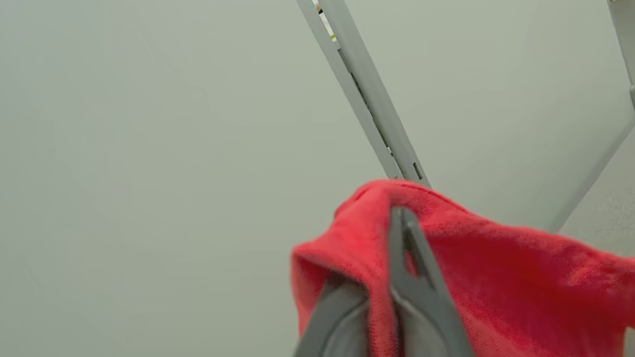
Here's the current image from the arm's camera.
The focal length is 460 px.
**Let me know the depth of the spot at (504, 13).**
~0.992 meters

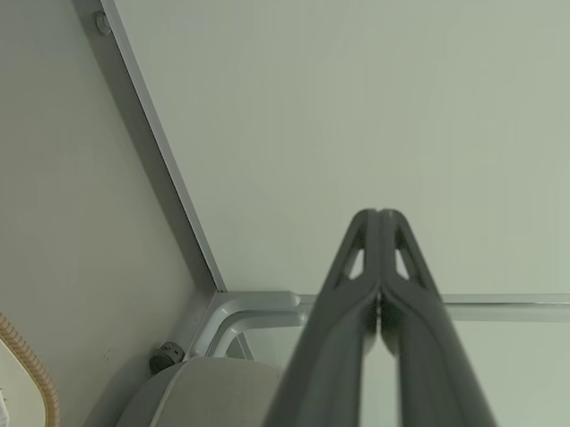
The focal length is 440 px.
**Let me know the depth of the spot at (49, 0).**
~0.654 meters

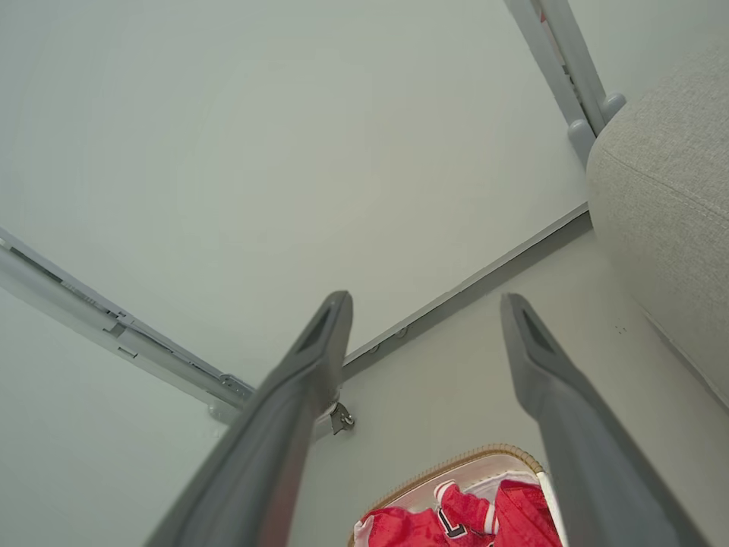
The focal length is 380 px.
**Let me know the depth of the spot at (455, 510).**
~0.421 meters

